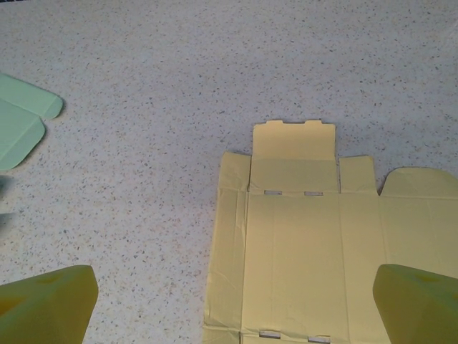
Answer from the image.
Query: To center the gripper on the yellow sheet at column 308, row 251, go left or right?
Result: Right.
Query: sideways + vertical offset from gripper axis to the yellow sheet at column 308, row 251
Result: Right: 78 millimeters; down: 126 millimeters.
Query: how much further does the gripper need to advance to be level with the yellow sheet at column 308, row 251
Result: Approx. 157 millimeters.
